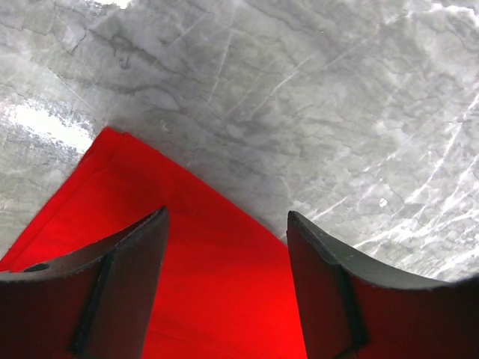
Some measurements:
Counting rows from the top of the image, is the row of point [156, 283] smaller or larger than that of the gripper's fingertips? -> larger
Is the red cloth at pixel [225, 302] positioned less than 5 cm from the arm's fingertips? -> no
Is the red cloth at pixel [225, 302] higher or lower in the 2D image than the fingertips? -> lower
